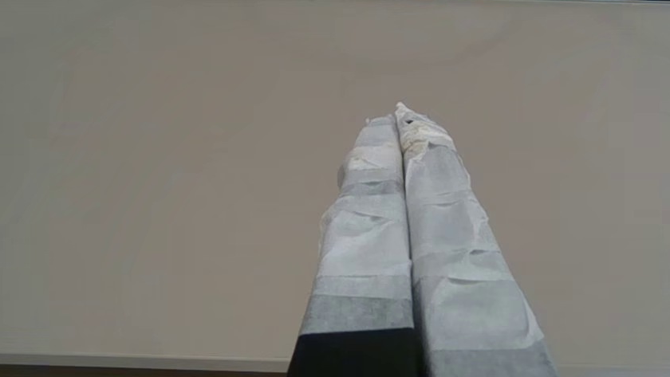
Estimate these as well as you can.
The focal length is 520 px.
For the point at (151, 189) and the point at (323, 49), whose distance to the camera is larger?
The point at (323, 49).

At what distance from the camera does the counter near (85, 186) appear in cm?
Around 27.5 cm.

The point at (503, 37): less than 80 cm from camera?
Yes.

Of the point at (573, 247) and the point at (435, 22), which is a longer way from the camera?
The point at (435, 22).

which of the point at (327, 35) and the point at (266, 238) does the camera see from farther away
The point at (327, 35).

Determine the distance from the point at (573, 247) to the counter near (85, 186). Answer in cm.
Around 24.9 cm.

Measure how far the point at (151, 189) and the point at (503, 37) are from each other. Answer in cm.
Around 23.6 cm.

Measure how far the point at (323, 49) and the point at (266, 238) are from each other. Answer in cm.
Around 13.9 cm.

